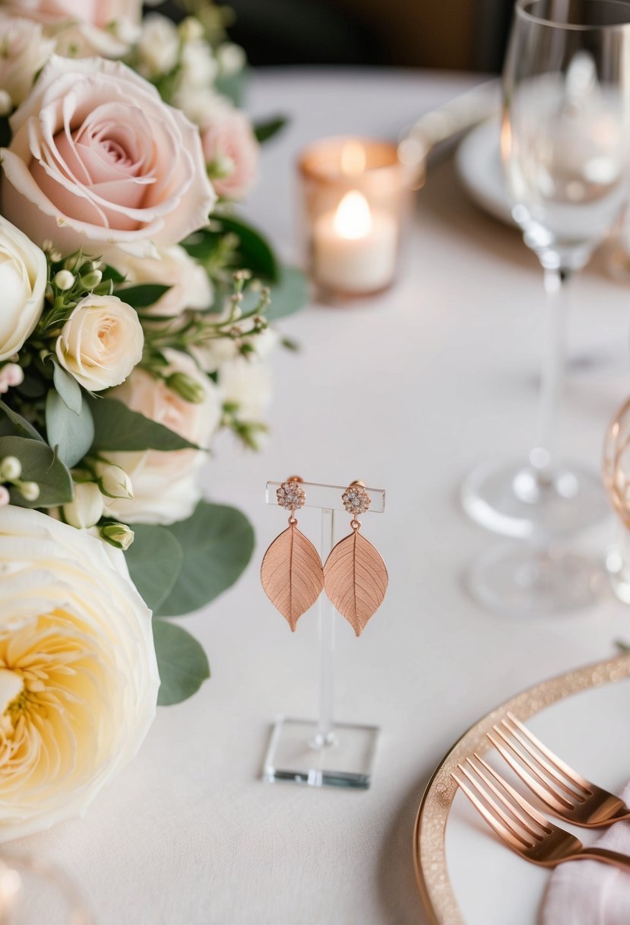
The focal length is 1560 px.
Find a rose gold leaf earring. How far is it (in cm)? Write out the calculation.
Location: (292, 561)
Opposite edges: (292, 475), (292, 630)
Size in the image = 630 − 475 = 155 px
Real size ≈ 4.8 cm
Depth = focal length × real size / size in the image = 1560 × 4.8 / 155 = 48.3 cm
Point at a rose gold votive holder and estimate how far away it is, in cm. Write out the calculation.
Location: (354, 214)
Opposite edges: (352, 296), (354, 139)
Size in the image = √((354 − 352)² + (296 − 139)²) = 157 px
Real size ≈ 8.2 cm
Depth = focal length × real size / size in the image = 1560 × 8.2 / 157 = 81.5 cm
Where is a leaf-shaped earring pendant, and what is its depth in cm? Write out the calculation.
Location: (355, 567)
Opposite edges: (355, 482), (356, 634)
Size in the image = √((356 − 355)² + (634 − 482)²) = 152 px
Real size ≈ 4.6 cm
Depth = focal length × real size / size in the image = 1560 × 4.6 / 152 = 47.2 cm
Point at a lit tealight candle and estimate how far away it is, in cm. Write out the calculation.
Location: (355, 246)
Opposite edges: (352, 292), (356, 189)
Size in the image = √((356 − 352)² + (292 − 189)²) = 103 px
Real size ≈ 5.3 cm
Depth = focal length × real size / size in the image = 1560 × 5.3 / 103 = 80.3 cm
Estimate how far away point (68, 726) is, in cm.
46.9
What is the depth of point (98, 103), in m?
0.53
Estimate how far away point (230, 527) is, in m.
0.57
